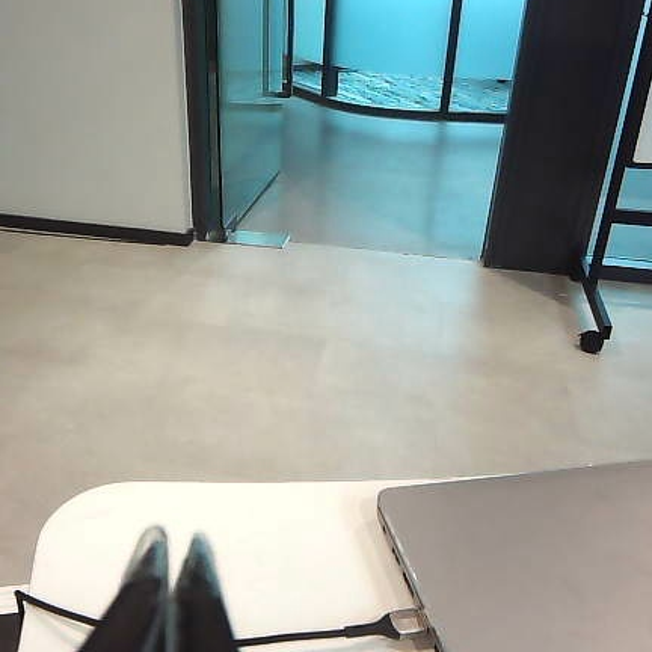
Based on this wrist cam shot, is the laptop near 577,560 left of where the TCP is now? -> No.
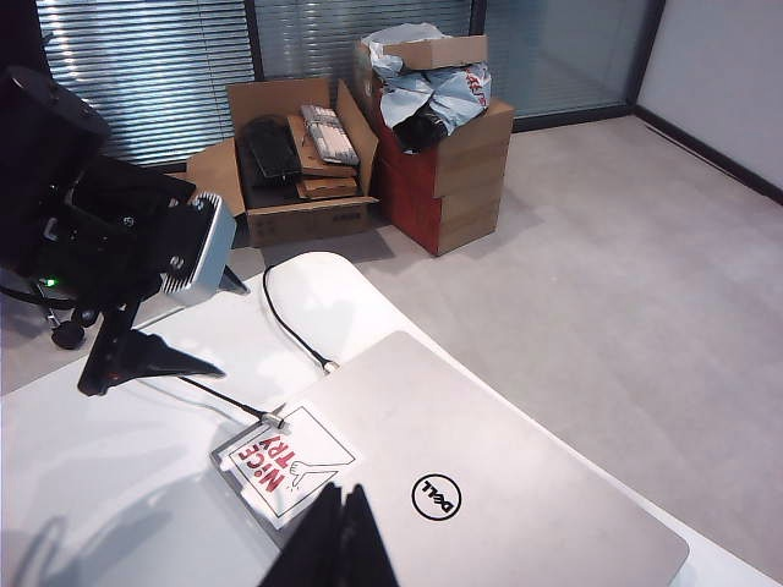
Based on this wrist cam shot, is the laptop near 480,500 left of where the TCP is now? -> No.
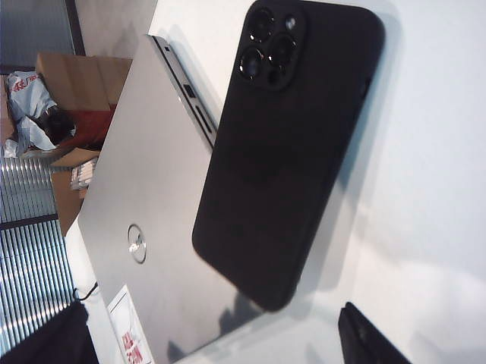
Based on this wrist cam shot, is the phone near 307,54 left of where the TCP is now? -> No.
